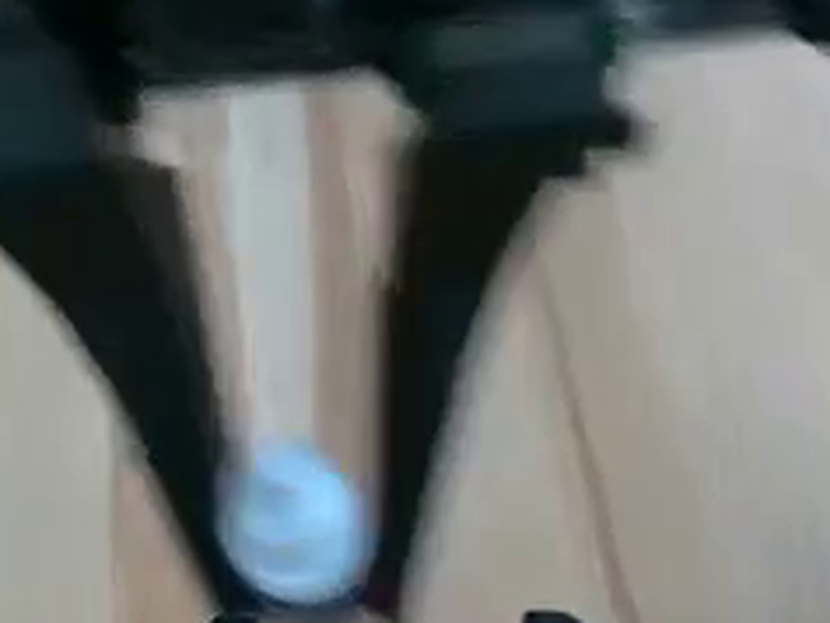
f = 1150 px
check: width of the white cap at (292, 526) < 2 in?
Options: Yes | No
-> Yes
